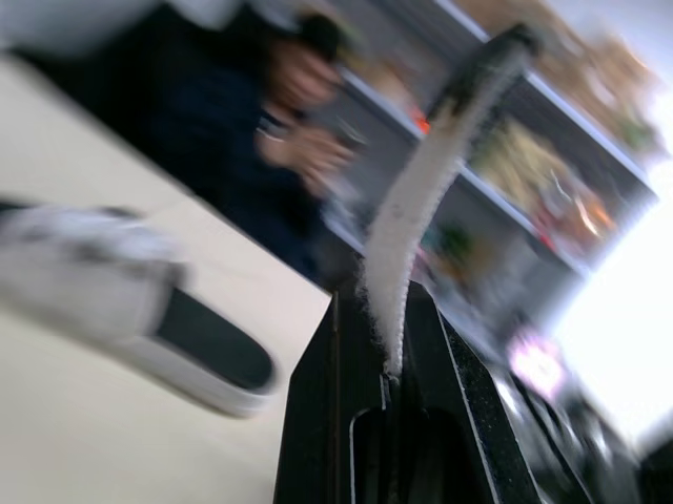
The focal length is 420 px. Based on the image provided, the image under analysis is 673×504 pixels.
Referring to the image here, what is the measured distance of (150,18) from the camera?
0.876 metres

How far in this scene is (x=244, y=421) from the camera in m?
0.284

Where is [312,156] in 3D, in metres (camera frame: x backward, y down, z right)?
(-0.953, -0.222, -0.055)

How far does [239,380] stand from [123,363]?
79mm

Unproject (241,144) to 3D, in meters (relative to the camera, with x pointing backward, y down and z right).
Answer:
(-0.944, -0.250, -0.217)

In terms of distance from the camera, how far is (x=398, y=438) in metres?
0.064

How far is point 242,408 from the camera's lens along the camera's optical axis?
0.288m

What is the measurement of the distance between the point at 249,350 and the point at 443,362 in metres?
0.299

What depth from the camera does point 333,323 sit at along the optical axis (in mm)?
68

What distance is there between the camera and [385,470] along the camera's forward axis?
0.064 metres

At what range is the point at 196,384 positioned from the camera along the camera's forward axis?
10.59 inches

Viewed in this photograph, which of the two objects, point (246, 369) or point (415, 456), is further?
point (246, 369)

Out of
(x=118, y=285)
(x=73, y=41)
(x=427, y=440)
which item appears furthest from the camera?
(x=73, y=41)

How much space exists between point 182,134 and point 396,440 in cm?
94.7

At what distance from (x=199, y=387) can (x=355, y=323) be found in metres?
0.235

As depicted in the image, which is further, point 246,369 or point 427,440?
point 246,369

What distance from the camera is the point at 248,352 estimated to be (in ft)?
1.111

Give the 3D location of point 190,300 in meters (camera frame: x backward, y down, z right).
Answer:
(-0.338, 0.039, -0.119)

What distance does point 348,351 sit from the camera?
2.55 inches

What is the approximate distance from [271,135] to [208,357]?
75.9 cm

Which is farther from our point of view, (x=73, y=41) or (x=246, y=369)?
(x=73, y=41)

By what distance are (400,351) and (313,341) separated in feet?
0.045

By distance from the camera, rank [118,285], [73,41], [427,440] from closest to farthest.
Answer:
[427,440] < [118,285] < [73,41]
